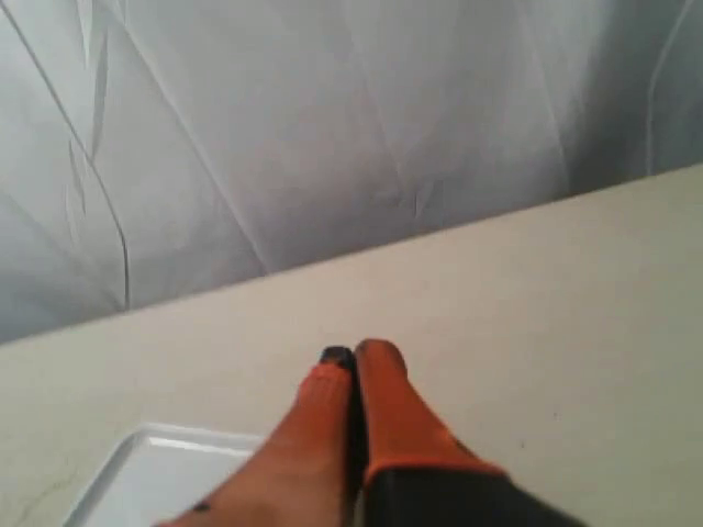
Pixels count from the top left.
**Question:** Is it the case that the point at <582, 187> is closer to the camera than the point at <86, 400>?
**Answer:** no

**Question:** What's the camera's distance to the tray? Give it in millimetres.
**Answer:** About 508 millimetres.

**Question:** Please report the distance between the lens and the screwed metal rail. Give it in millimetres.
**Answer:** The camera can't see the screwed metal rail from here.

